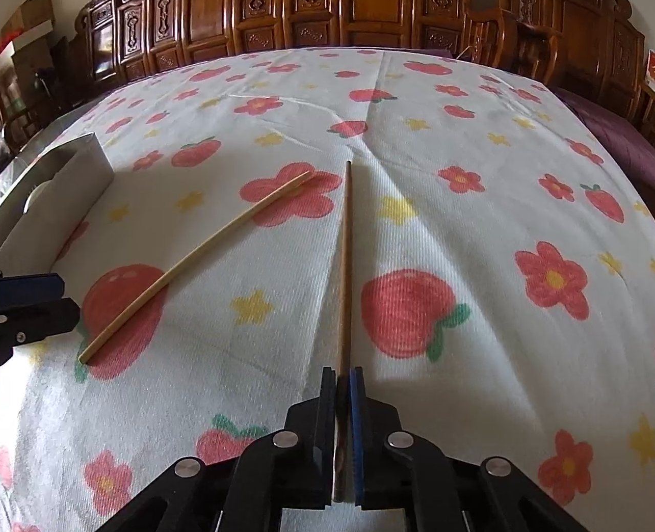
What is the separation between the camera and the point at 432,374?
12.4 centimetres

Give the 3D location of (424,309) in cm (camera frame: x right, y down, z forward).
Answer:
(4.7, 2.0, 14.5)

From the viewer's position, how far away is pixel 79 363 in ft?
0.447

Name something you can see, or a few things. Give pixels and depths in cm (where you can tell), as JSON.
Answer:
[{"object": "tray", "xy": [63, 171]}, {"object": "dark brown chopstick", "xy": [344, 262], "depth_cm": 16.4}, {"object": "flowered cloth", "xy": [445, 211], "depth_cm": 18.8}, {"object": "purple cushion", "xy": [623, 141]}]

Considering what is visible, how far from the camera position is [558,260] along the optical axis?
16.0 centimetres

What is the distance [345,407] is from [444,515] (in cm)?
7.0

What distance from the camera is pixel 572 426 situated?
0.323 ft

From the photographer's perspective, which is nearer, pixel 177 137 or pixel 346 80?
pixel 177 137

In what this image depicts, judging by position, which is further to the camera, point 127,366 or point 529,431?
point 127,366

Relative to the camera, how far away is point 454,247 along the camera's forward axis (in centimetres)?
16.9

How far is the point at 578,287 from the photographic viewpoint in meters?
0.147

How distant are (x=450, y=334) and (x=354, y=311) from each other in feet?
0.154

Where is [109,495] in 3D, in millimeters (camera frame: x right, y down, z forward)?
(-107, 103, 91)

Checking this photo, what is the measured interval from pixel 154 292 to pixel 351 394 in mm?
128

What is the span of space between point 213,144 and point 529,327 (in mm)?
289

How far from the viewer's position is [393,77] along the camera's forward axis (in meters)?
0.369

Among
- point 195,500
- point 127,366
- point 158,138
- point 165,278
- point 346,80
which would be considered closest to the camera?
point 195,500

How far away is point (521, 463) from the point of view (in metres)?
0.093
